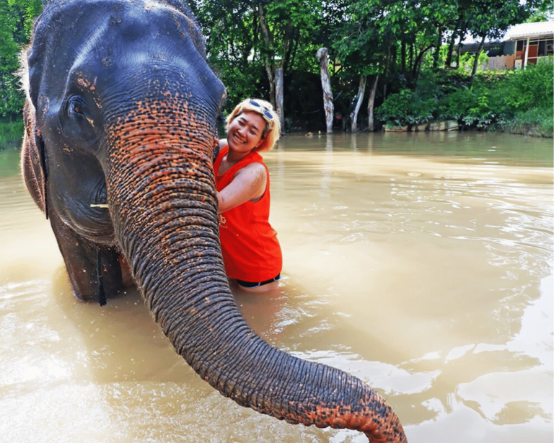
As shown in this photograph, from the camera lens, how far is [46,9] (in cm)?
251

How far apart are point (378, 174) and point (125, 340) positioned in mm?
5869

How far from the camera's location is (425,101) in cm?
2027

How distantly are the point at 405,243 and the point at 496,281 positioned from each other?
3.33ft

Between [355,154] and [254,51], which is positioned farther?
[254,51]

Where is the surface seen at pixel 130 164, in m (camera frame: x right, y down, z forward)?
(-0.54, -0.21, 1.86)

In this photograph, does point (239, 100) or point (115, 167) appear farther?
point (239, 100)

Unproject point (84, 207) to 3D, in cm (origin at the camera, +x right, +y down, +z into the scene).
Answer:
(-98, -7, 253)

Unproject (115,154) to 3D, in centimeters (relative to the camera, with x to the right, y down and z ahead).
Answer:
(-63, -26, 194)

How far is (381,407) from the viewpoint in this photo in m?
1.53

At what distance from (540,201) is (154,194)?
5126 millimetres

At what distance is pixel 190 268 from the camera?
1.70 metres

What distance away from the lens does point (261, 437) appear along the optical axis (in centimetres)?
192

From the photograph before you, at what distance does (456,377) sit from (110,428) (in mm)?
1551

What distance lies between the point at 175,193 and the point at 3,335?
1855 mm

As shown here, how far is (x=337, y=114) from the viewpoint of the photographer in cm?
2216

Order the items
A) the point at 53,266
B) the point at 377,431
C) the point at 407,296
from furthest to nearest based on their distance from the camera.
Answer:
the point at 53,266, the point at 407,296, the point at 377,431

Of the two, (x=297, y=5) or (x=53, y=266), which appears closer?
(x=53, y=266)

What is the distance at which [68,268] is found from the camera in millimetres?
3307

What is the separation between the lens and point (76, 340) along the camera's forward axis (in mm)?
2871

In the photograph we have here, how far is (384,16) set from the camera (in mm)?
18000

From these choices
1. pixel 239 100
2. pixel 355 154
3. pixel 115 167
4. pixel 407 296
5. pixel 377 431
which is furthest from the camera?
pixel 239 100

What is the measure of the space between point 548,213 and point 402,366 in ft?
11.4
